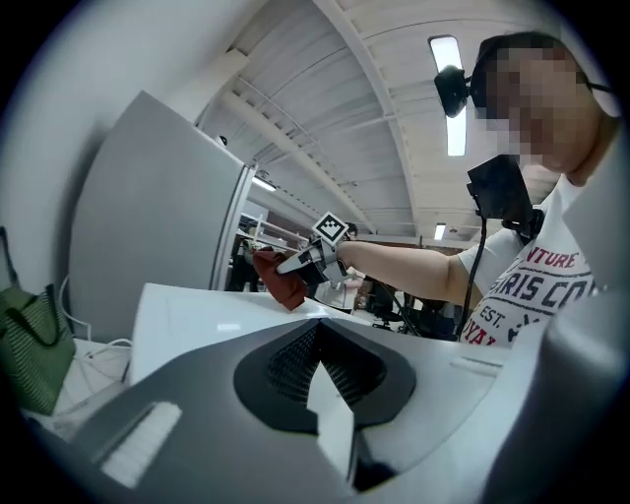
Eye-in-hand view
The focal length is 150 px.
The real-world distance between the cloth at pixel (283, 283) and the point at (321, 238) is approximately 13 centimeters.
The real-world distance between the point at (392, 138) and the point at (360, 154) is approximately 57 centimeters.
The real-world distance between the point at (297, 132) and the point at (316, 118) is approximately 40 centimeters.
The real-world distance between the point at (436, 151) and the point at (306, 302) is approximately 251 centimeters.
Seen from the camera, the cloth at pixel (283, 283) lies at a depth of 34 centimeters.
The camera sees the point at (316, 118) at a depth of 158 centimeters.
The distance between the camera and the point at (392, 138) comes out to 159 centimeters.
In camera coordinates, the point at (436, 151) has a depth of 149 centimeters.
